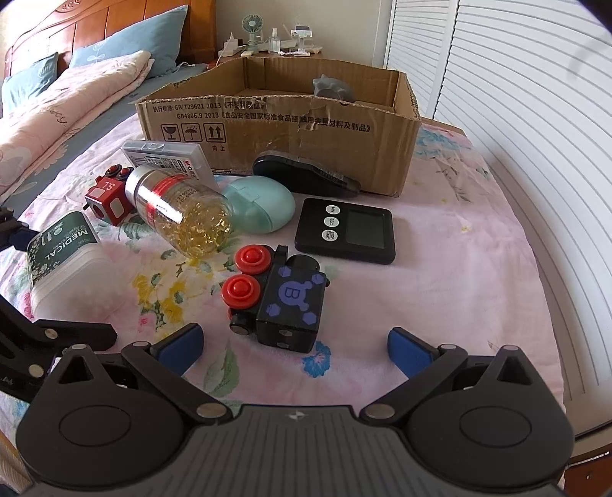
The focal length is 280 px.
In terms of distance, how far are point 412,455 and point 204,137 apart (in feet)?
0.838

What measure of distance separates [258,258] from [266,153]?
0.322 feet

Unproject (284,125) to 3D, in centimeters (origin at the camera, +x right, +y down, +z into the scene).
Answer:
(-0.9, -10.5, 20.2)

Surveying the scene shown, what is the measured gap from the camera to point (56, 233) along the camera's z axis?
0.145 m

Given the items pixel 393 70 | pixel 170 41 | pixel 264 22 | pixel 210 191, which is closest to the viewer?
pixel 210 191

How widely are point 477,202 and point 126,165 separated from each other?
380 mm

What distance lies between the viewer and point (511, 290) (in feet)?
0.543

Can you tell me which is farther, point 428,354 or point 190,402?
point 428,354

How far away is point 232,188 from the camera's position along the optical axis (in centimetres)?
20.3

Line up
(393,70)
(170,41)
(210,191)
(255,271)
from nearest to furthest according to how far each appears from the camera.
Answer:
(255,271), (210,191), (393,70), (170,41)

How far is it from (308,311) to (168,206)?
107 mm

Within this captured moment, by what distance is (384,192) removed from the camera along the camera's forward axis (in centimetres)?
22.3

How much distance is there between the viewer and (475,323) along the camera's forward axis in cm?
15.2

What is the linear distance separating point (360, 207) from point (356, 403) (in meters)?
0.141

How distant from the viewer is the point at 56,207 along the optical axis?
23.1 centimetres

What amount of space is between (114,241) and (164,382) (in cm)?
18.0

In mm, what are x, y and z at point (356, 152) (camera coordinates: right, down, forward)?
(46, -84, 203)

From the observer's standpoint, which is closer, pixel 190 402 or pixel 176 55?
pixel 190 402

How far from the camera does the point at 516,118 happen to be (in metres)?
0.327

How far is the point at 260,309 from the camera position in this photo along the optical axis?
13.1 centimetres

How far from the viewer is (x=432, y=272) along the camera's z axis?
0.590 feet

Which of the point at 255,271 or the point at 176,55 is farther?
the point at 176,55

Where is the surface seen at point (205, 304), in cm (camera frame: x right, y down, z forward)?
(-5.4, 2.5, 16.3)
